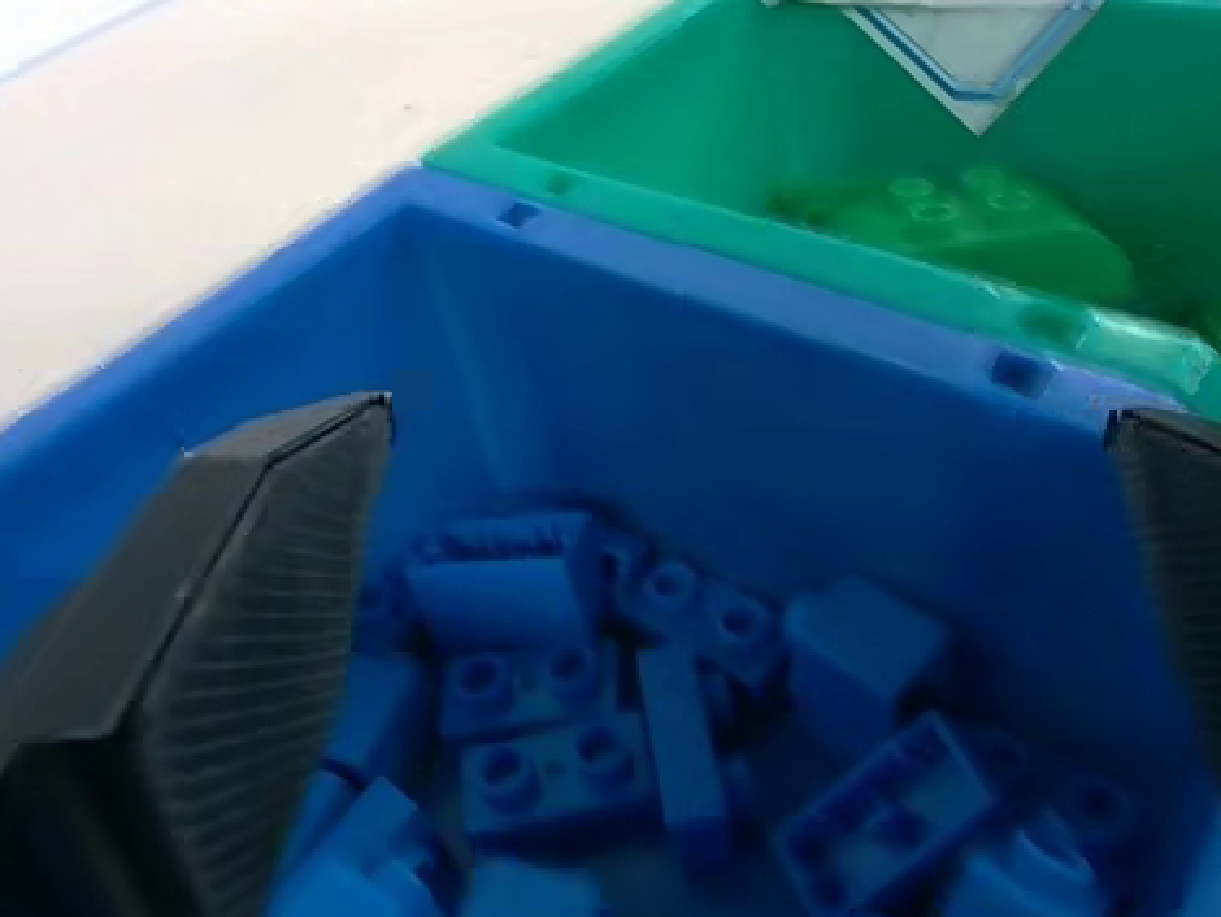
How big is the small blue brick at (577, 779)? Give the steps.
True span ≈ 3.3 cm
Endpoints: (463, 803), (649, 765)
Span in the image = √((649 - 463)² + (803 - 765)²) = 190 px
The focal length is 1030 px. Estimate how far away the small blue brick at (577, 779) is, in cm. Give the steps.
Distance = focal length × true span / span in the image = 1030 × 3.3 / 190 = 17.9 cm
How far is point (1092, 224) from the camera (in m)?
0.242
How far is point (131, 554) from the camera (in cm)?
6.7
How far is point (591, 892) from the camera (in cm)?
15.8
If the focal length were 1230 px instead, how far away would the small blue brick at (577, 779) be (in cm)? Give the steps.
Distance = focal length × true span / span in the image = 1230 × 3.3 / 190 = 21.4 cm
